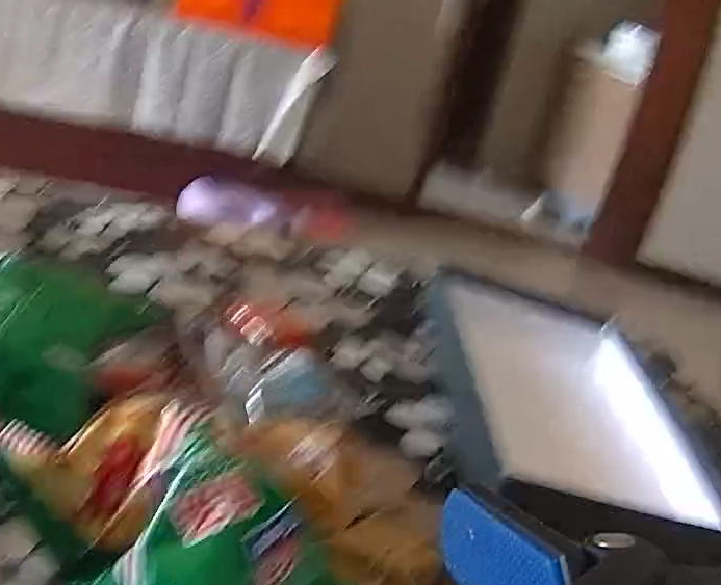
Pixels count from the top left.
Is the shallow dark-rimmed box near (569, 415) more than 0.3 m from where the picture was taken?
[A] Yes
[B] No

[A]

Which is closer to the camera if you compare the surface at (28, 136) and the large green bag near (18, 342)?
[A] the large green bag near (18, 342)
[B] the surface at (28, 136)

[A]

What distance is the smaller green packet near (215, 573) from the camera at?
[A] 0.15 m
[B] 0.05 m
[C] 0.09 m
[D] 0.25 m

[D]

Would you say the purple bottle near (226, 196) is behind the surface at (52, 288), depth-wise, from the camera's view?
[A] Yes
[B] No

[A]

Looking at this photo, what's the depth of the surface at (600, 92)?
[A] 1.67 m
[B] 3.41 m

[B]

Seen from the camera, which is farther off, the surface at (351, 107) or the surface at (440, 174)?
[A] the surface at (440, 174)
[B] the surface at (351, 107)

[A]

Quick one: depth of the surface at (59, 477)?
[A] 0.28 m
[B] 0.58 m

[A]

